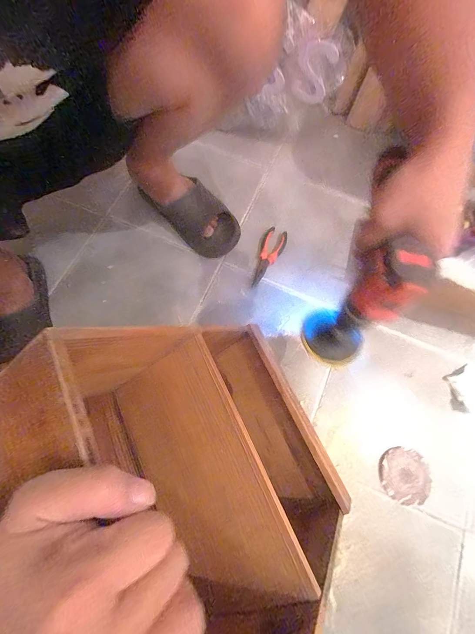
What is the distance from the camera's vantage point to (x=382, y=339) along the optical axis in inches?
22.95

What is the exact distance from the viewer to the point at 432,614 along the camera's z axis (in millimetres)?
446

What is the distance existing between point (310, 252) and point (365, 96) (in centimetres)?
47.5

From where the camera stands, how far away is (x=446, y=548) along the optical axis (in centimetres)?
47.3

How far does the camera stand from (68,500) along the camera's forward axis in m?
0.136

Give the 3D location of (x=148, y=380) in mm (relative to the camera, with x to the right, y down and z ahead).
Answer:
(-115, 82, 357)

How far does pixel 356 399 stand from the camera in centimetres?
54.5

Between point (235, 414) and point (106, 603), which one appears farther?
point (235, 414)

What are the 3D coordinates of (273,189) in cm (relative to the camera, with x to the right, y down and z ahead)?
(9.3, -33.1, 72.0)

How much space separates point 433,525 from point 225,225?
693 mm

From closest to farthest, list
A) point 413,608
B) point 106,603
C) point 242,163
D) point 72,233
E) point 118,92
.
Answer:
point 106,603 → point 118,92 → point 413,608 → point 72,233 → point 242,163

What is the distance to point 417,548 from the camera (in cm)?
47.0

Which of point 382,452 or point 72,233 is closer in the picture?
point 382,452

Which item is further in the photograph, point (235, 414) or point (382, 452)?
point (382, 452)

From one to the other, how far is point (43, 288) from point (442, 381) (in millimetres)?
854

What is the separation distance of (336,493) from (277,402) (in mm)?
144

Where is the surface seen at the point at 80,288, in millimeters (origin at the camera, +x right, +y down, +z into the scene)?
(-341, -63, 601)

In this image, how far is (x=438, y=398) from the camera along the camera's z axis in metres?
0.549

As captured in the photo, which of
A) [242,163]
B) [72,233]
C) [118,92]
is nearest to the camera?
[118,92]

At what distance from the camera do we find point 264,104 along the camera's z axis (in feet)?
2.207

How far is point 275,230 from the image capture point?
65.6 cm

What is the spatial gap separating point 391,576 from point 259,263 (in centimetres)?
60.7

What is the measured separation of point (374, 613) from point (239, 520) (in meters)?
0.357
